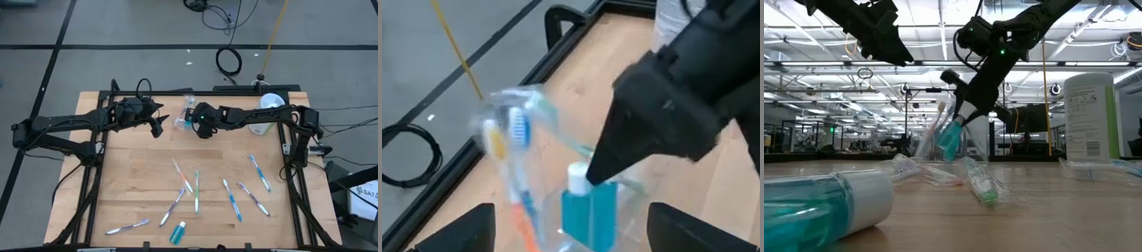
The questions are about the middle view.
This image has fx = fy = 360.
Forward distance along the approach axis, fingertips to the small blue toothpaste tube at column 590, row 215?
15.5 cm or so.
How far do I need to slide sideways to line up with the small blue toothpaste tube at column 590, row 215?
My estimate is 3.1 cm right.
